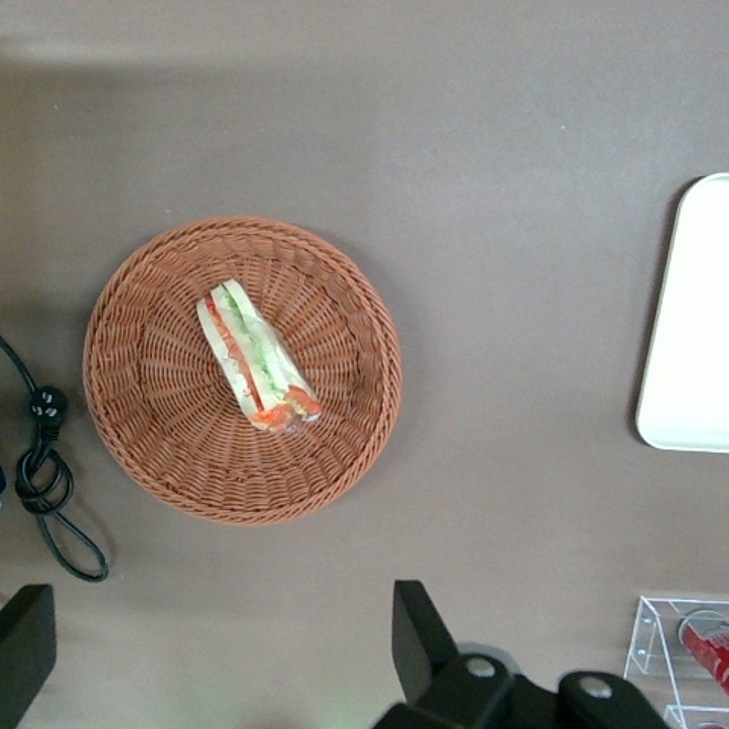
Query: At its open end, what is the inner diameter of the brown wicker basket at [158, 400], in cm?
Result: 27.1 cm
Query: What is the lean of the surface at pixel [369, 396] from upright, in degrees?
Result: 41°
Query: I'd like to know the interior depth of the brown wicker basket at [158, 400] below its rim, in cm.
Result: 4.4 cm
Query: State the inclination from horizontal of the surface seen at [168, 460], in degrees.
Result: 51°
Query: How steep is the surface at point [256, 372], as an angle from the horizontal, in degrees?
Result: 45°
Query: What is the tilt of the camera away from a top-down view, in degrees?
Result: 14°
